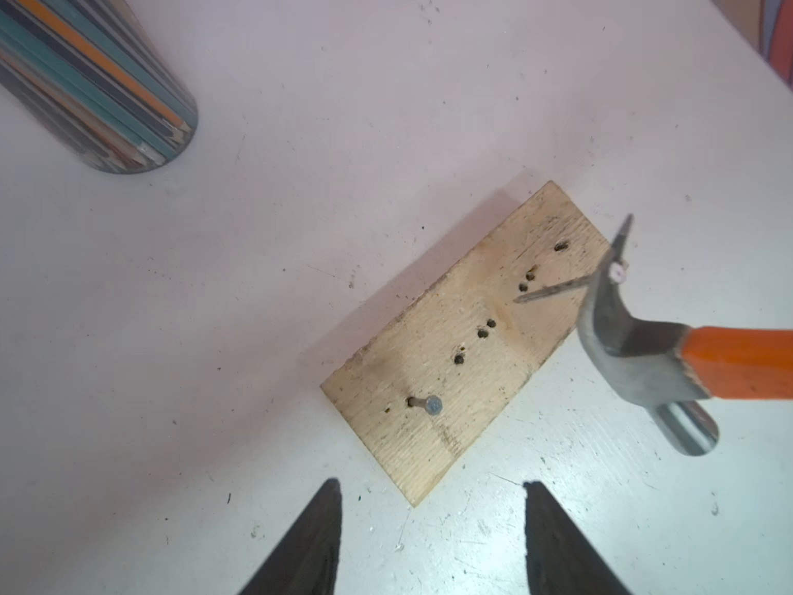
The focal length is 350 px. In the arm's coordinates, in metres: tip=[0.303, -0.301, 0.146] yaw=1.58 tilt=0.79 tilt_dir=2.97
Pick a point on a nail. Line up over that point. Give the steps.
Nail: at (553, 287)
Where the gripper would land: (397, 461)
Gap right in the picture ≈ 0.097 m
Gap up in the picture ≈ 0.097 m
Picture right, in the arm's axes = (cos(yaw), sin(yaw)) = (cos(1.58), sin(1.58)) = (-0.009, 1.000)
Picture up, in the arm's axes = (-sin(yaw), cos(yaw)) = (-1.000, -0.009)
Move = gap right · picture right + gap up · picture up = 0.097 · (-0.009, 1.000) + 0.097 · (-1.000, -0.009) = (-0.098, 0.096) m
Goal = tip + move = (0.303, -0.301) + (-0.098, 0.096) = (0.205, -0.205) m
Length of the move = √((-0.098)² + 0.096²) = 0.137 m
Lined up to begin with (within 0.02 m)? 0.137 ≥ 0.02, so no
